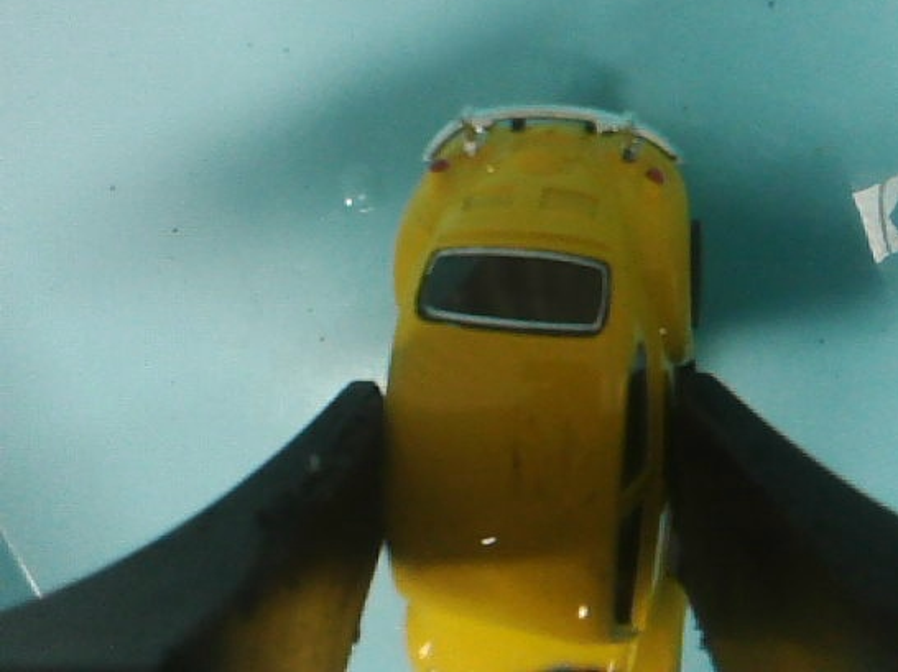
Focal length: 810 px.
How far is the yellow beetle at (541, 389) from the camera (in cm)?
11.7
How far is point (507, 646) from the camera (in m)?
0.107
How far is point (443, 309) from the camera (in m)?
0.111
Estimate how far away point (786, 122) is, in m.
0.154
